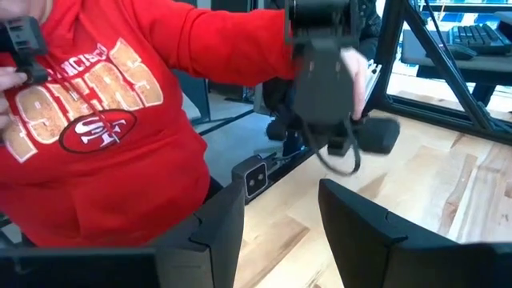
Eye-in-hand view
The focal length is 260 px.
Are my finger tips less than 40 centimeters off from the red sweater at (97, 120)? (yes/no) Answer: yes
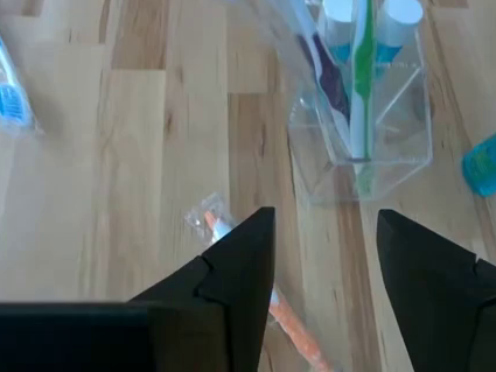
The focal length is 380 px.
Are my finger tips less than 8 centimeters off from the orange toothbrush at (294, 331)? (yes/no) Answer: no
